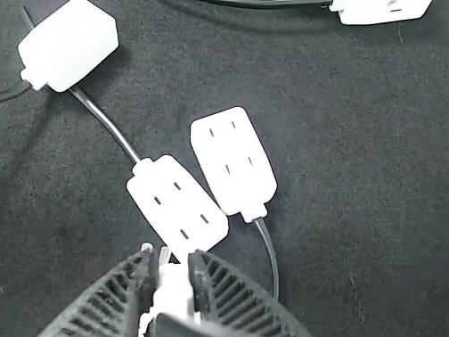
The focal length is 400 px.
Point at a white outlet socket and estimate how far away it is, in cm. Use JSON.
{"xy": [176, 209], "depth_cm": 18.5}
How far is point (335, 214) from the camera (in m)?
0.205
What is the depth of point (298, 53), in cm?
23.1
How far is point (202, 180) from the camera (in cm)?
21.2
